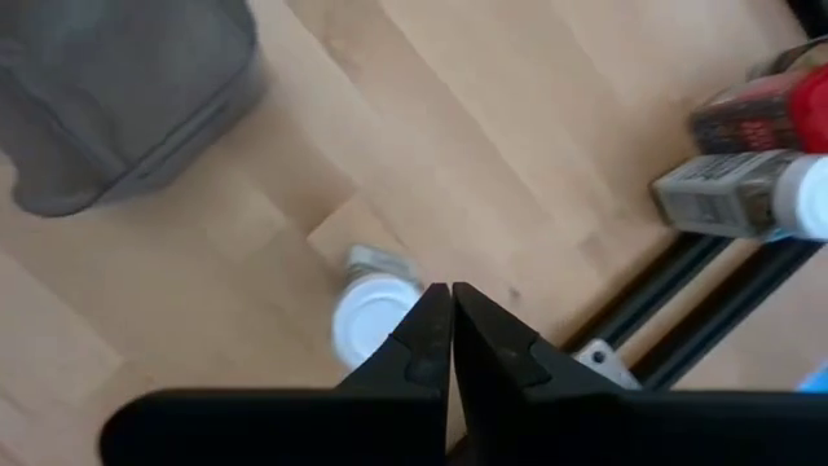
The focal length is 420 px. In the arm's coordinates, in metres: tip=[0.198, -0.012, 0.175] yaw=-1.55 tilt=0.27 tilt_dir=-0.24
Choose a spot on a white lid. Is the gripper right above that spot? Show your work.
White lid: pixel (381, 297)
Where the gripper would land: (407, 233)
Offset right in the picture ≈ -0.017 m
Offset up in the picture ≈ -0.018 m
Picture right, in the arm's axes = (cos(yaw), sin(yaw)) = (cos(-1.55), sin(-1.55)) = (0.021, -1.000)
Picture up, in the arm's axes = (-sin(yaw), cos(yaw)) = (1.000, 0.021)
Move = offset right * picture right + offset up * picture up = -0.017 * (0.021, -1.000) + (-0.018) * (1.000, 0.021) = (-0.018, 0.017) m
Goal = tip + move = (0.198, -0.012) + (-0.018, 0.017) = (0.180, 0.005) m
Distance to move = sqrt((-0.018)^2 + 0.017^2) = 0.025 m
Lined up (within 0.02 m)? 0.025 >= 0.02, so no
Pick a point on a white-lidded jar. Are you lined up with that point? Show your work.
White-lidded jar: pixel (752, 194)
Where the gripper would land: (407, 233)
Offset right in the picture ≈ 0.191 m
Offset up in the picture ≈ 0.028 m
Picture right, in the arm's axes = (cos(yaw), sin(yaw)) = (cos(-1.55), sin(-1.55)) = (0.021, -1.000)
Picture up, in the arm's axes = (-sin(yaw), cos(yaw)) = (1.000, 0.021)
Move = offset right * picture right + offset up * picture up = 0.191 * (0.021, -1.000) + 0.028 * (1.000, 0.021) = (0.032, -0.190) m
Goal = tip + move = (0.198, -0.012) + (0.032, -0.190) = (0.230, -0.202) m
Distance to move = sqrt(0.032^2 + (-0.190)^2) = 0.193 m
Lined up (within 0.02 m)? 0.193 >= 0.02, so no
